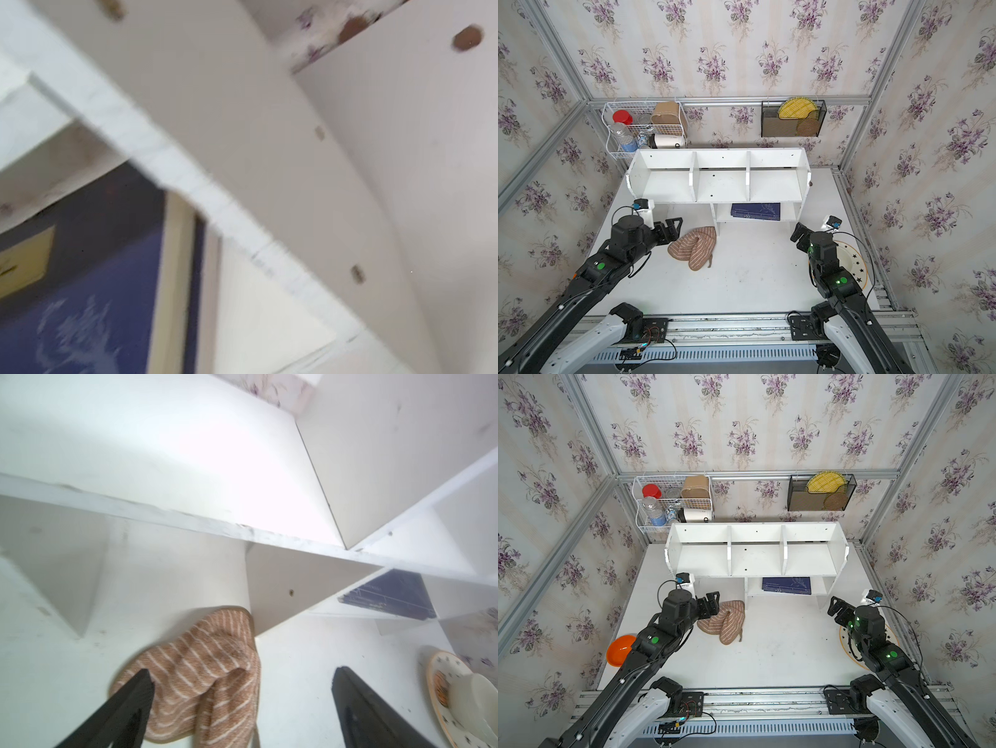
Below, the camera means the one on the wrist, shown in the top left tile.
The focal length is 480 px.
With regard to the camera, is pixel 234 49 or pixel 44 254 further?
pixel 44 254

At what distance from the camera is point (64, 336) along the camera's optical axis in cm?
24.0

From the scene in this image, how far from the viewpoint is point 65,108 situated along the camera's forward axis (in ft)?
0.380

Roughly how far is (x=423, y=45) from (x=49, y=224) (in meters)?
0.347

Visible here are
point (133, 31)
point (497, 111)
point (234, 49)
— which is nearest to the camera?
point (133, 31)

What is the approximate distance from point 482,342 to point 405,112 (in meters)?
0.220

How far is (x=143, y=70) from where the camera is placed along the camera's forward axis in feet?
0.427

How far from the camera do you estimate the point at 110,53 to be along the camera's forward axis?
12.0cm

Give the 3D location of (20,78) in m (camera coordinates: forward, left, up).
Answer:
(0.116, 0.043, 0.020)

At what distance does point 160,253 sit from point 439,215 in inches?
7.94

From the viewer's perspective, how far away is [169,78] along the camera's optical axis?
0.140 metres

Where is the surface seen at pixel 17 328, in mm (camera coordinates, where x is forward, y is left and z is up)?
(266, 104, -64)

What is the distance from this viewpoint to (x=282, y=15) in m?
0.587

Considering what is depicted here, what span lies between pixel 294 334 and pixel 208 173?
9.4cm

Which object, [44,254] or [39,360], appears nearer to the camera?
[39,360]

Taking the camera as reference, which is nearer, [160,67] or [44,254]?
[160,67]

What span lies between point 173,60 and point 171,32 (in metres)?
0.014

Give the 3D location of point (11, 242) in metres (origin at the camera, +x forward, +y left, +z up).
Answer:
(0.319, 0.126, -0.031)

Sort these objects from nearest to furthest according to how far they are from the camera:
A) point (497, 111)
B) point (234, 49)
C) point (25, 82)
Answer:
1. point (25, 82)
2. point (234, 49)
3. point (497, 111)

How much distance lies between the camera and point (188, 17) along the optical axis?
0.177 m

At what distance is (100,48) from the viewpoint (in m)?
0.117

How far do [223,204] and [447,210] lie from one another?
24.6 centimetres

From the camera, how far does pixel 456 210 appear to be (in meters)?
0.327
